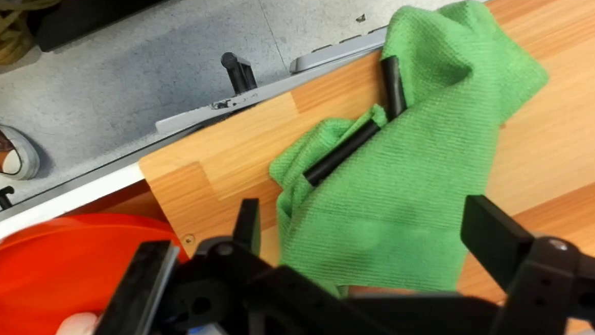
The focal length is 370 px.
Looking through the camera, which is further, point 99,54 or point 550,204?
point 99,54

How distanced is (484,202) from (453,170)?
0.200ft

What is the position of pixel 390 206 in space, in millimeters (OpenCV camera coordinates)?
(52, 22, 209)

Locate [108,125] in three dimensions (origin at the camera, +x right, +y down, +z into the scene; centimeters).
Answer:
(-41.2, -9.2, 82.0)

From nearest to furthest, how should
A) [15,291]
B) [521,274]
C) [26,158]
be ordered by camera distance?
[521,274] < [15,291] < [26,158]

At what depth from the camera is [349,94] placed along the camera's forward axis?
24.0cm

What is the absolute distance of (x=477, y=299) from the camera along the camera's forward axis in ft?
0.311

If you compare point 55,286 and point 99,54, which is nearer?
point 55,286

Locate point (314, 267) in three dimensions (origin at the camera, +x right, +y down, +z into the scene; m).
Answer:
(0.009, 0.056, 0.208)

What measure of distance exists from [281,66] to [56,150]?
52.7 centimetres

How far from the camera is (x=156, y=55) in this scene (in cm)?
79.1

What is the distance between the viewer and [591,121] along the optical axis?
250 millimetres

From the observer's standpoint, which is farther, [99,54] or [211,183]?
[99,54]

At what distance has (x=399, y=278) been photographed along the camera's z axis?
0.211 m

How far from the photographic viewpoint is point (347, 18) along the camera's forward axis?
2.566 feet

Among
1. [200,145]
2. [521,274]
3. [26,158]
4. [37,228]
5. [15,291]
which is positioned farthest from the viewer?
[26,158]

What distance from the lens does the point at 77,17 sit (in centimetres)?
74.2

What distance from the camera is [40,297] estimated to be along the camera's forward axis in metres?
0.326

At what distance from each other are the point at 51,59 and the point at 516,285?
0.932 meters

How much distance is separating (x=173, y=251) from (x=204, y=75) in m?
0.743

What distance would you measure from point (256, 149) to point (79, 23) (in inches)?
27.41

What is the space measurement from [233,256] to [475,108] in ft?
0.497

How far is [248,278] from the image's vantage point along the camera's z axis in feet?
0.316
